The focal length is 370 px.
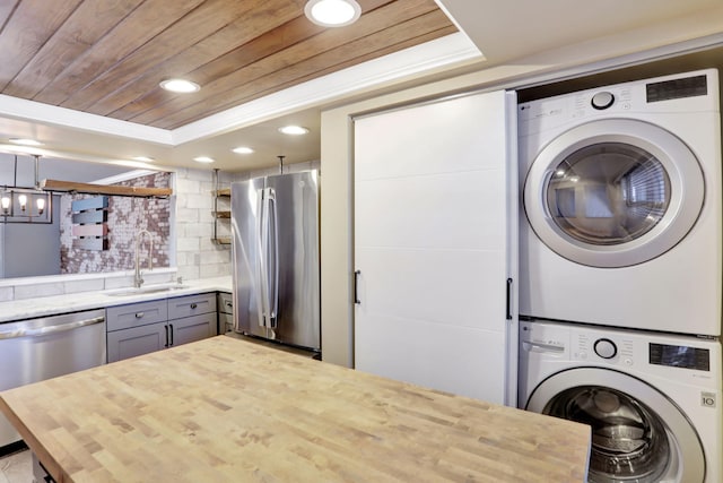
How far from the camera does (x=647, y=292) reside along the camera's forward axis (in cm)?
142

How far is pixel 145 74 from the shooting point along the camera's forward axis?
1.90 m

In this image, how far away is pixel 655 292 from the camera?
4.60ft

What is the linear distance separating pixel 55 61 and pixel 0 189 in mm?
1865

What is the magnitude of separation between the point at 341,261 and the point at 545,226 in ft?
3.49

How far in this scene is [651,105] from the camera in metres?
1.41

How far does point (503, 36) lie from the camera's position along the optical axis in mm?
1393

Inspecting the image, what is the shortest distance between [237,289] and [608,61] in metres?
2.70

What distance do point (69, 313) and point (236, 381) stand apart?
6.97ft

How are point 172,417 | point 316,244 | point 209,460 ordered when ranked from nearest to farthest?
point 209,460 < point 172,417 < point 316,244

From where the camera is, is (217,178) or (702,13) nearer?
(702,13)

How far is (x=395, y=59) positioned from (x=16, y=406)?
1918 mm

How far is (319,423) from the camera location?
37.0 inches

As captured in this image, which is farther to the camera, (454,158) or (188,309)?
(188,309)

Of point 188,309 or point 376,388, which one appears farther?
point 188,309

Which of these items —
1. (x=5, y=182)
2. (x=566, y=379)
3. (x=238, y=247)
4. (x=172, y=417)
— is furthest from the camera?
(x=5, y=182)

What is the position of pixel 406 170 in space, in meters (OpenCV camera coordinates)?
(0.23, -0.36, 1.88)

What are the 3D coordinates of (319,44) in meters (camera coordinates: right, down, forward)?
(-0.19, -0.88, 1.64)

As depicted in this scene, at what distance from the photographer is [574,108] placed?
1560mm

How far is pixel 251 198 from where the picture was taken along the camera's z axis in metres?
2.84

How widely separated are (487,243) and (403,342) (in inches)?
26.2

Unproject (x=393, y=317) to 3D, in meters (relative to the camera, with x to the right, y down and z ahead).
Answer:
(0.17, 0.40, 1.94)

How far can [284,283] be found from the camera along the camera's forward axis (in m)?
2.60
